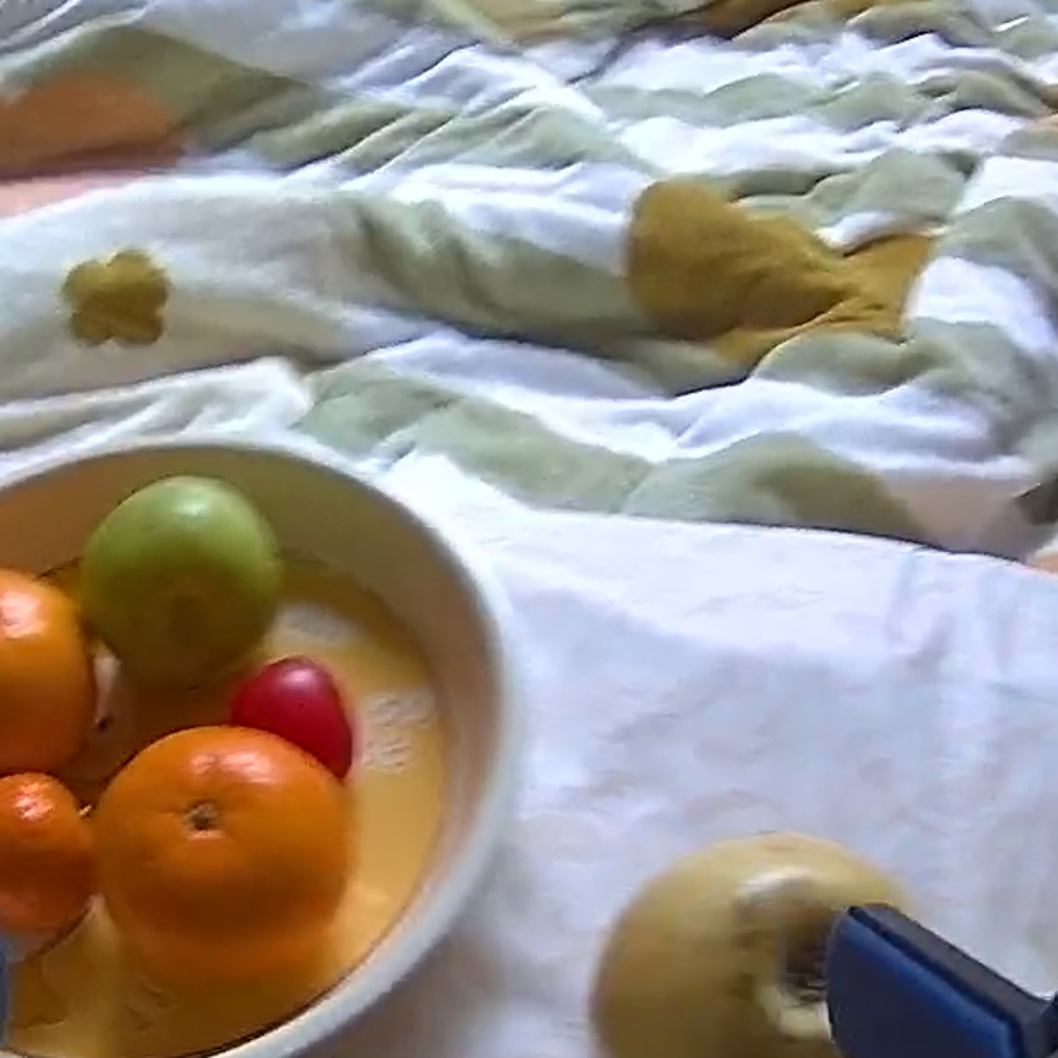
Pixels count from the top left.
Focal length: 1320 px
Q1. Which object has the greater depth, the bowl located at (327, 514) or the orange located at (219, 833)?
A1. bowl

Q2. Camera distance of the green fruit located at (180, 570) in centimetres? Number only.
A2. 32

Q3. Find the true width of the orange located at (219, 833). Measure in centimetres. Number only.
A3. 5

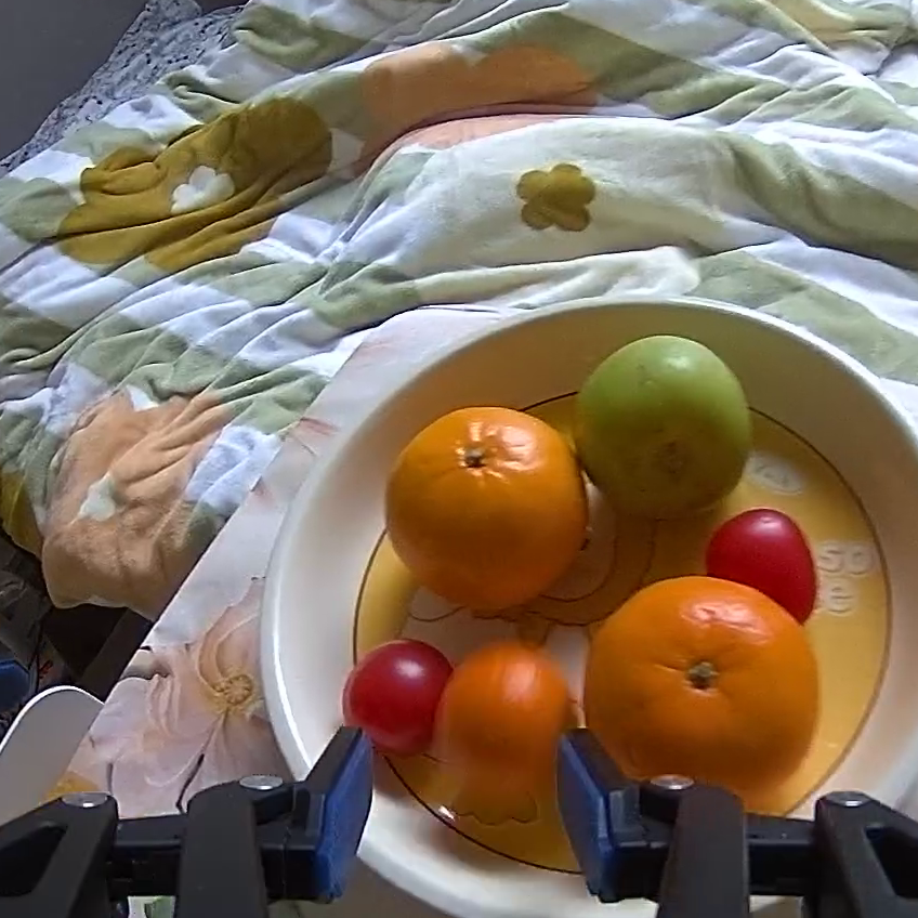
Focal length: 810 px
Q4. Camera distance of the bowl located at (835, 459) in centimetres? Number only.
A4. 22

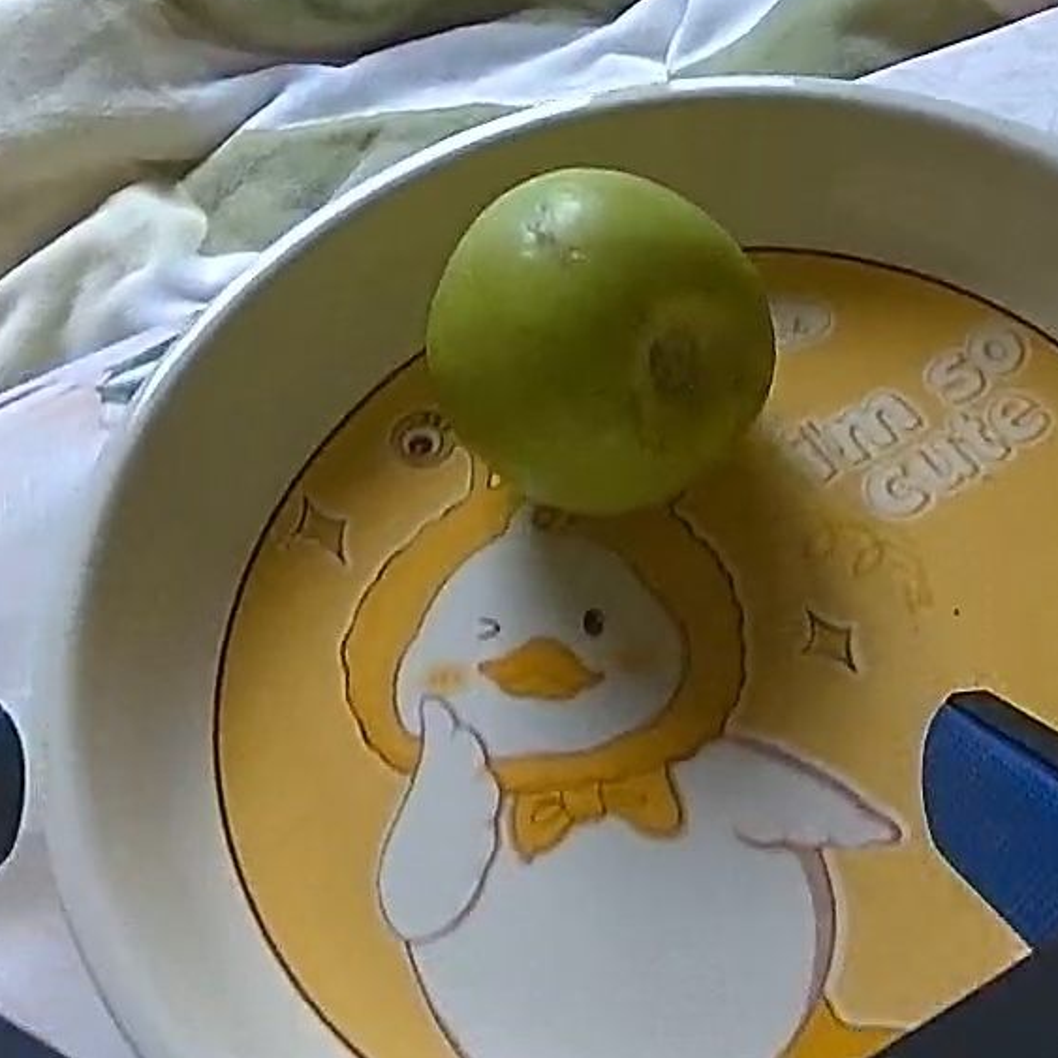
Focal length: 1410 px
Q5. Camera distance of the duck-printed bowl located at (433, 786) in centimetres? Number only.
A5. 20

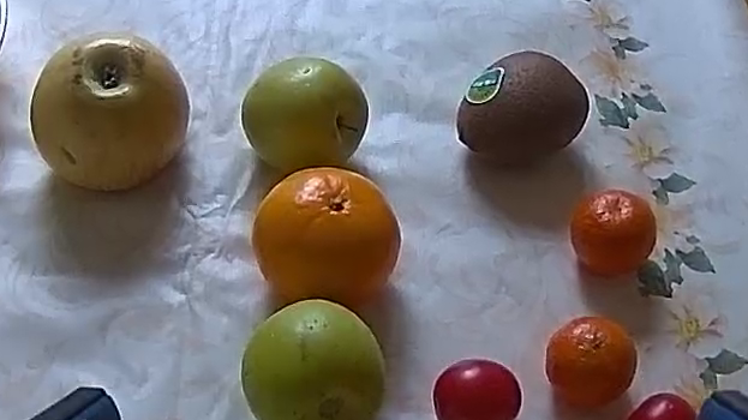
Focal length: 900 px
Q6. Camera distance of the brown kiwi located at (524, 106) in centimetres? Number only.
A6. 39

